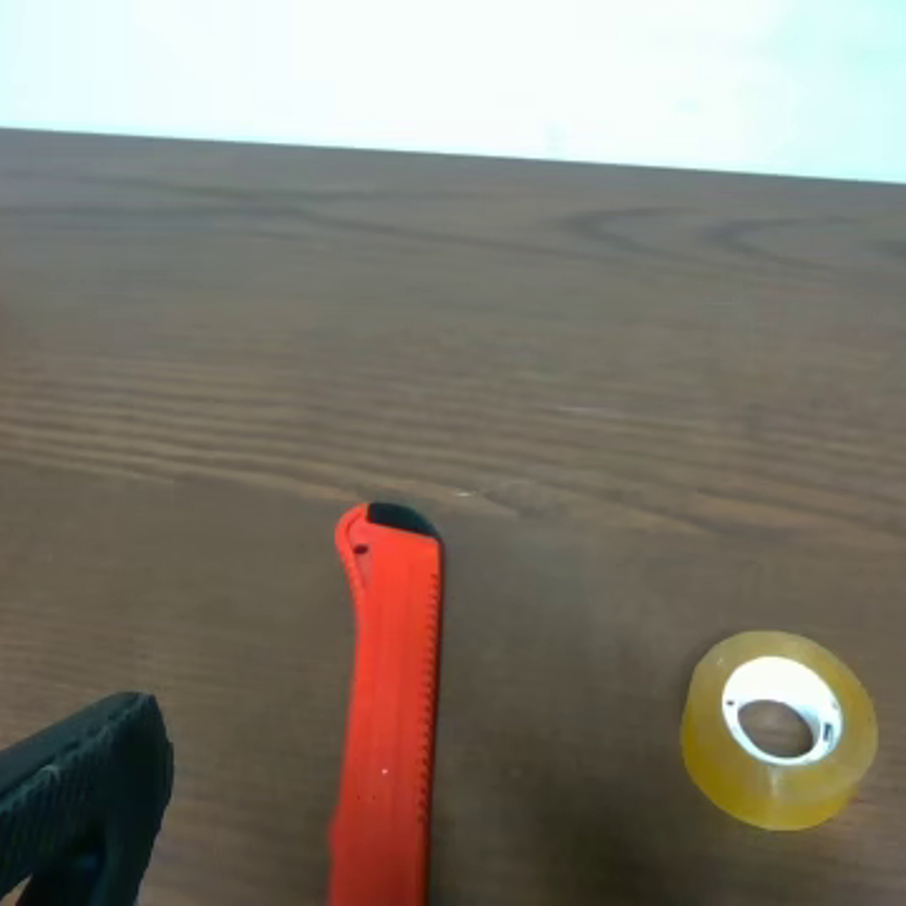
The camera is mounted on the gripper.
Question: In gripper coordinates, how is the yellow tape roll offset from the fingertips?
Answer: Right 64 mm, down 108 mm and forward 89 mm

Question: lateral offset of the red box cutter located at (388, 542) from the gripper fingers?
Answer: Left 53 mm

Question: Distance the end effector must still advance to draw even with the red box cutter?
Answer: 170 mm

